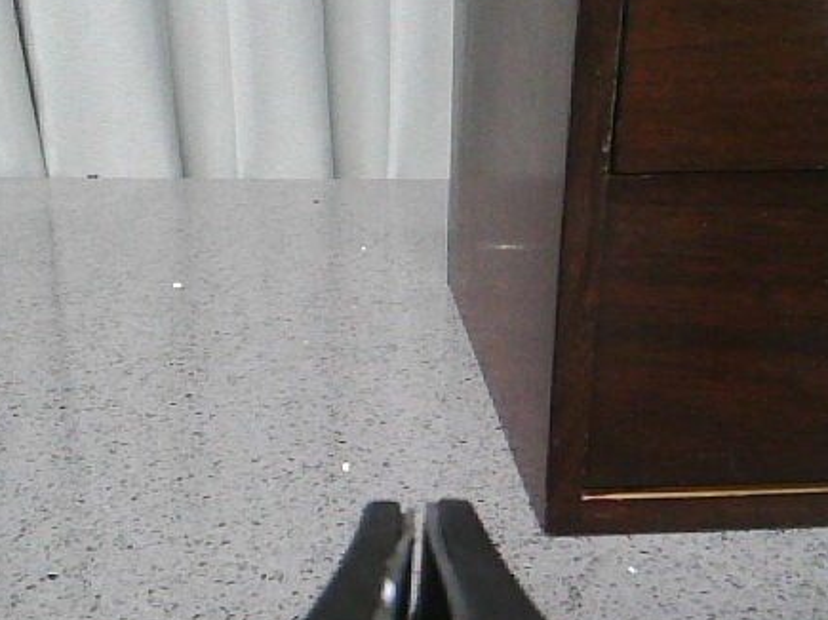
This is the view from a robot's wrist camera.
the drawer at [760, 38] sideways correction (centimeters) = 9.2 to the right
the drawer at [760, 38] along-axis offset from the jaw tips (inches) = 6.2
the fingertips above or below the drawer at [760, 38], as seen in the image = below
